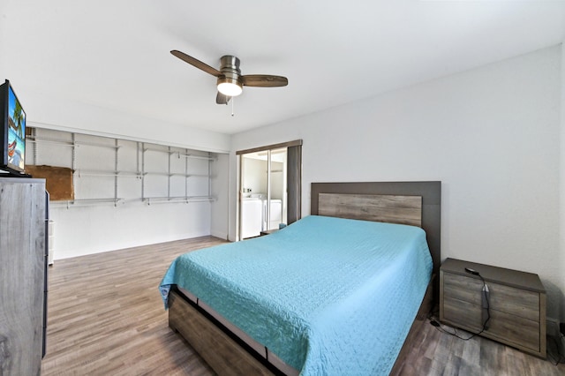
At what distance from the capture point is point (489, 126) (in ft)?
6.96

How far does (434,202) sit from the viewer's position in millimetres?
2389

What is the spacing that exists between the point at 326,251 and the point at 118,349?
185 cm

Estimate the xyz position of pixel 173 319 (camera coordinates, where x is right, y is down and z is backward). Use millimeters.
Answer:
(-950, 1142, -1915)

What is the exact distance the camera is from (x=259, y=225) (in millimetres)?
5285

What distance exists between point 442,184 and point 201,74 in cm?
287

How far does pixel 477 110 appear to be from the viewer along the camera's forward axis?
2.19 m

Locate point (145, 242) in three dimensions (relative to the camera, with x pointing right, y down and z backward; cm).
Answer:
(-291, 115, -466)

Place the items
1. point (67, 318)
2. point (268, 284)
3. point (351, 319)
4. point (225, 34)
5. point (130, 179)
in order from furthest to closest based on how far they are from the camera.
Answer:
1. point (130, 179)
2. point (67, 318)
3. point (225, 34)
4. point (268, 284)
5. point (351, 319)

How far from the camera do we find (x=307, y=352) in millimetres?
932

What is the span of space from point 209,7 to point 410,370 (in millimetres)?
2846

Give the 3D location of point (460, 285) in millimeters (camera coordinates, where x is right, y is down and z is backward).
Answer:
(1579, 866, -1950)

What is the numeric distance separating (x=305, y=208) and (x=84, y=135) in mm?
4163

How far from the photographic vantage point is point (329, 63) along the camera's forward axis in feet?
7.09

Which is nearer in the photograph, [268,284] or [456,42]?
[268,284]

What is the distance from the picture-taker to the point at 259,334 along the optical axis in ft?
3.85

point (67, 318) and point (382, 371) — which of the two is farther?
point (67, 318)

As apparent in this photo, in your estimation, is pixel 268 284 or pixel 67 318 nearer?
pixel 268 284

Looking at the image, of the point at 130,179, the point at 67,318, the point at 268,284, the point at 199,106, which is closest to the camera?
the point at 268,284

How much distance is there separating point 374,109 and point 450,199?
54.6 inches

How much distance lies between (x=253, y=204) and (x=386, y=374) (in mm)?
4203

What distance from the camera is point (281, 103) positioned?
3176mm

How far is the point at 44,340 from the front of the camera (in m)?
1.14
